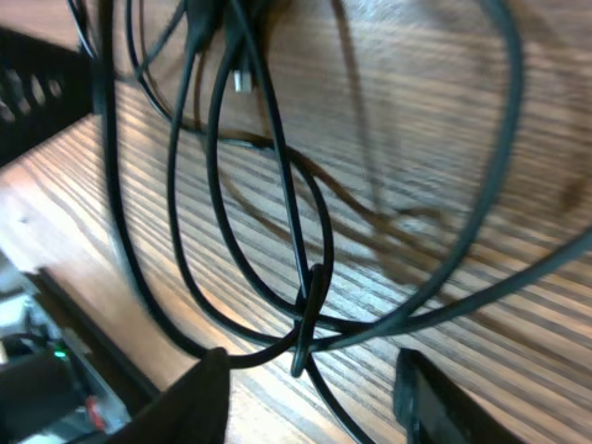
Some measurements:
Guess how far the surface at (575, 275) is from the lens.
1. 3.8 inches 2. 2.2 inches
1.
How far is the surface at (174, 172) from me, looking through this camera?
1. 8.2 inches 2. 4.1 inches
1.
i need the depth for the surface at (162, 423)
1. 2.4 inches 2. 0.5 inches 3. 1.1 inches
1.
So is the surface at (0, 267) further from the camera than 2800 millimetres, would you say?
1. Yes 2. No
2.
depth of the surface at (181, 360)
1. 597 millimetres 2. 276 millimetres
2.
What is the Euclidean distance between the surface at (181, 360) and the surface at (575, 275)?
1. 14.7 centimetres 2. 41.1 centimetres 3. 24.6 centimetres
3.
